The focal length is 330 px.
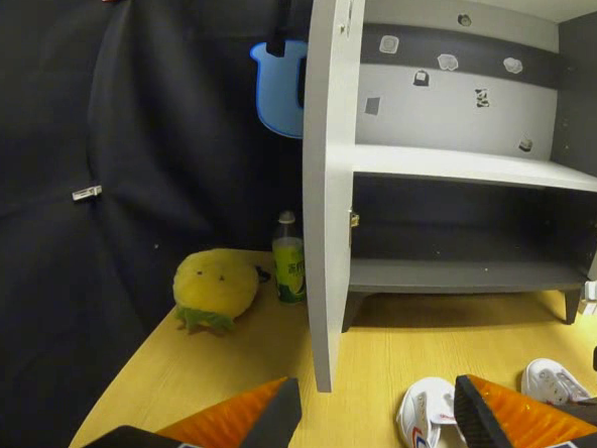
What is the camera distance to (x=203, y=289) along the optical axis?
0.551 m

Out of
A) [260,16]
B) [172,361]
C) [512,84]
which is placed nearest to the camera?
[172,361]

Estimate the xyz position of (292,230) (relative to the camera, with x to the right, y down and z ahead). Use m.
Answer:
(-0.011, 0.013, 0.583)

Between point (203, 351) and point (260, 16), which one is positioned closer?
point (203, 351)

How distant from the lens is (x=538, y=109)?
556 millimetres

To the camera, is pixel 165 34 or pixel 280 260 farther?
pixel 165 34

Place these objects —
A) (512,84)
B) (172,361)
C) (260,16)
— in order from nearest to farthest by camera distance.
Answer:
(172,361) < (512,84) < (260,16)

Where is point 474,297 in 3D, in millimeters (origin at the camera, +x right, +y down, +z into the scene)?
(369, 180, 596)

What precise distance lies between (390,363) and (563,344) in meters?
0.336

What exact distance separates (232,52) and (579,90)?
0.846 meters

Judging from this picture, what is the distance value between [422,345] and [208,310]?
0.382 meters

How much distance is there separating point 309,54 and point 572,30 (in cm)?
71.3

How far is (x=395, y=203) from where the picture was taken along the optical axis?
27.50 inches

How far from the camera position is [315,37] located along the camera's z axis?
175 millimetres

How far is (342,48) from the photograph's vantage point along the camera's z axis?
0.217 metres

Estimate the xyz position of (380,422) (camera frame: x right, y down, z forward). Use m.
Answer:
(0.092, 0.302, 0.345)

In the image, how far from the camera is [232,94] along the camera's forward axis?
788 mm

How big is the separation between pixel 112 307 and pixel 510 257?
1.061m

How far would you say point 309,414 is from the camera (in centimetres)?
37.4

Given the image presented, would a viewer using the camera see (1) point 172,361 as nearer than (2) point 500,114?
Yes

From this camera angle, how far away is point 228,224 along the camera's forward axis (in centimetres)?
93.0

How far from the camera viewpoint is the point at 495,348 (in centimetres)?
44.3

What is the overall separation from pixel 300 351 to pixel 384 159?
1.245 feet
